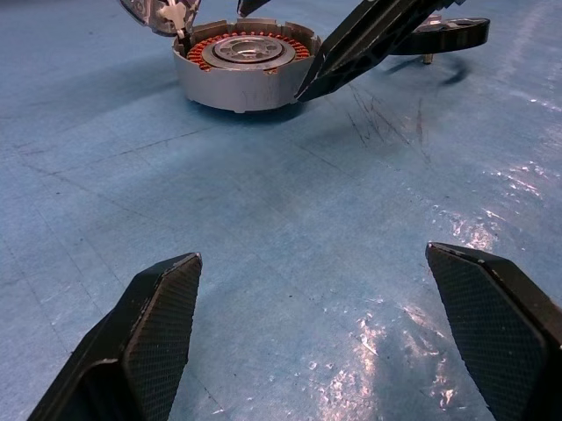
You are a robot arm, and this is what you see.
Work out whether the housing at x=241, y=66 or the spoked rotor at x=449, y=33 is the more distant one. The spoked rotor
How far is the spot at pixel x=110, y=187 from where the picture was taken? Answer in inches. Roughly 6.4 in
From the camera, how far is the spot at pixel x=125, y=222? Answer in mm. Roughly 148 mm
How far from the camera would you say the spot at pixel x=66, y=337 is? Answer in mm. Roughly 112 mm
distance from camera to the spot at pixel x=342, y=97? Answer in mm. Roughly 225 mm
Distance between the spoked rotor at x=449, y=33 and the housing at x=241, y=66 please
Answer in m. Roughly 0.152 m
